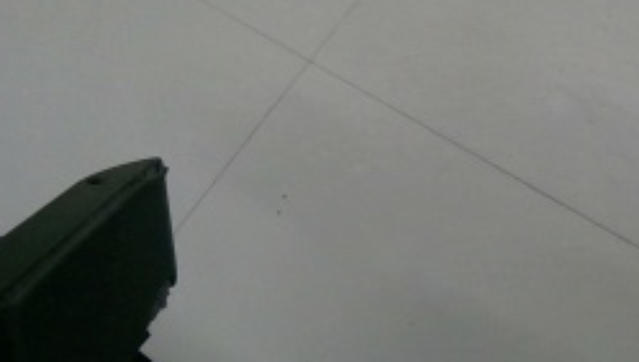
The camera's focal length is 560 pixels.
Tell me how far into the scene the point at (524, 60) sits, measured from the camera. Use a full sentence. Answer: Seen from the camera, the point at (524, 60) lies at a depth of 188 mm.
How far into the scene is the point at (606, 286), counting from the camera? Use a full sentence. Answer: The range from the camera to the point at (606, 286) is 161 mm.
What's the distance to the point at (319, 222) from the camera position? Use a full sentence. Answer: In camera coordinates, the point at (319, 222) has a depth of 184 mm.
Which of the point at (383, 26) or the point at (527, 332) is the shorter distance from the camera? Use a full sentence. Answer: Of the point at (383, 26) and the point at (527, 332), the one in front from the camera's view is the point at (527, 332).
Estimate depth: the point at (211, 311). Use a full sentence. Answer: The camera is separated from the point at (211, 311) by 182 mm.
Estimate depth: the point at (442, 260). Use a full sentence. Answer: The point at (442, 260) is at a depth of 173 mm.
